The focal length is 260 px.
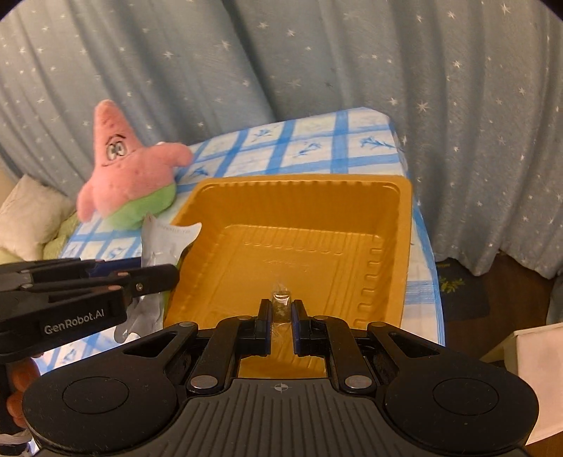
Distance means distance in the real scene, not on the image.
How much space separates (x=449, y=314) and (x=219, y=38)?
45.50 inches

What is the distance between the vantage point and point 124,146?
395 mm

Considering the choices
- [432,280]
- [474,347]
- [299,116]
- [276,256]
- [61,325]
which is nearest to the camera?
[61,325]

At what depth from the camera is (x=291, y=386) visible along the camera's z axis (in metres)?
0.056

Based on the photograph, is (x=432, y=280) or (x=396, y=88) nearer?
(x=432, y=280)

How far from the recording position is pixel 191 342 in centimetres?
8.0

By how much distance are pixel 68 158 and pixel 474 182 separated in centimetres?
160.9

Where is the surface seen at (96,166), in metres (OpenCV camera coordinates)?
(-0.340, -0.143, 0.386)

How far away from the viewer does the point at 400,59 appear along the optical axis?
425 millimetres

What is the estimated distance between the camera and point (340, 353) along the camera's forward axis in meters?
0.070

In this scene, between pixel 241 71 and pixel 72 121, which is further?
pixel 72 121

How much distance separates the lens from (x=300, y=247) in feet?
1.019

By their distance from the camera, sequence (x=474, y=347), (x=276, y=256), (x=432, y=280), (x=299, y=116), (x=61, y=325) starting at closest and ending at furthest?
(x=61, y=325), (x=432, y=280), (x=276, y=256), (x=299, y=116), (x=474, y=347)

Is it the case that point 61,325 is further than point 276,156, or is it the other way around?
point 276,156

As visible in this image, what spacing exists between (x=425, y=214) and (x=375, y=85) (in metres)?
0.521

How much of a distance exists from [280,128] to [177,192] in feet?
0.863

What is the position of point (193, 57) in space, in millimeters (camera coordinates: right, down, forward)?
(-201, -423, 468)

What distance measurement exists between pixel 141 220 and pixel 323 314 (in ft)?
1.262

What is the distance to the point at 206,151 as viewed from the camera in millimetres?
600

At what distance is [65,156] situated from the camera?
0.856 meters

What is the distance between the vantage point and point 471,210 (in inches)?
28.80

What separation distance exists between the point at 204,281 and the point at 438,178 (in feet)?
2.425

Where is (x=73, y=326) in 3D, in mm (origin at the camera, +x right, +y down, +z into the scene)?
(-91, 37, 85)
